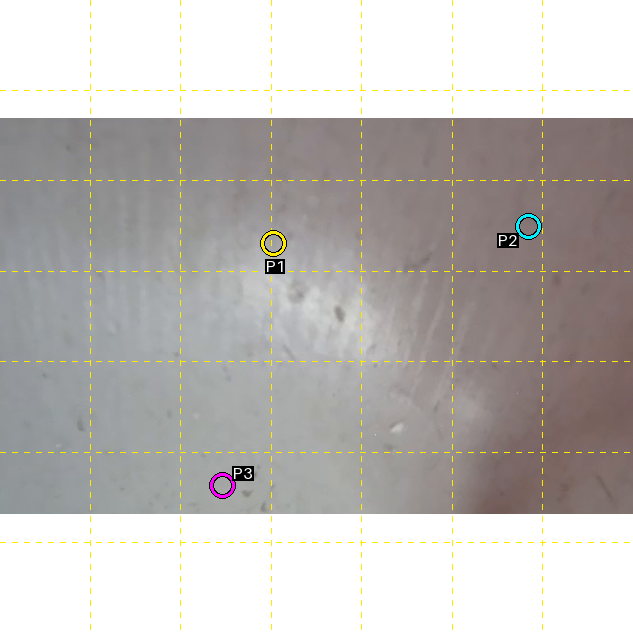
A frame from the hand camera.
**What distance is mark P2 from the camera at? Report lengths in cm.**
Roughly 6.4 centimetres.

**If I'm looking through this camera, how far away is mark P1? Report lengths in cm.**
Roughly 7.8 centimetres.

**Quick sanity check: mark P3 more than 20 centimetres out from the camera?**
No.

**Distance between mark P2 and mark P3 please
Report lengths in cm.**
Roughly 8.3 centimetres.

